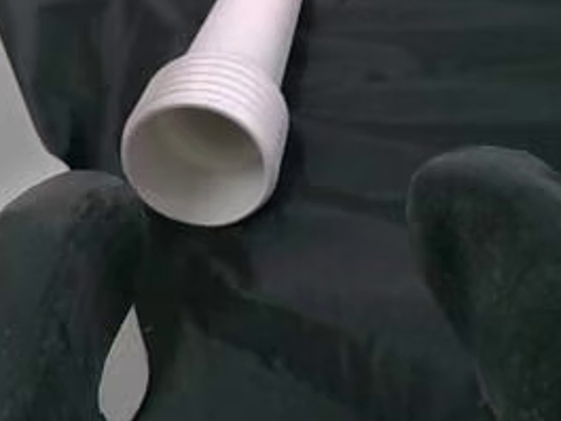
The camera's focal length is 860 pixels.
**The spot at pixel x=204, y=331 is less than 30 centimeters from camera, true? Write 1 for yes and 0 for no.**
1

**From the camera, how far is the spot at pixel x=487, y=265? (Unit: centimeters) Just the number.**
8.6

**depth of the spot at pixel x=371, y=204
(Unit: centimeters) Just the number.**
26.6

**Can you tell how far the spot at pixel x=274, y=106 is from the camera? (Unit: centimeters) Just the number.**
27.6

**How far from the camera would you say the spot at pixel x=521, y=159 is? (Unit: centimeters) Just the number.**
9.5

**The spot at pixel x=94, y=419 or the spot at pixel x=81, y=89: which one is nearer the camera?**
spot at pixel x=94, y=419

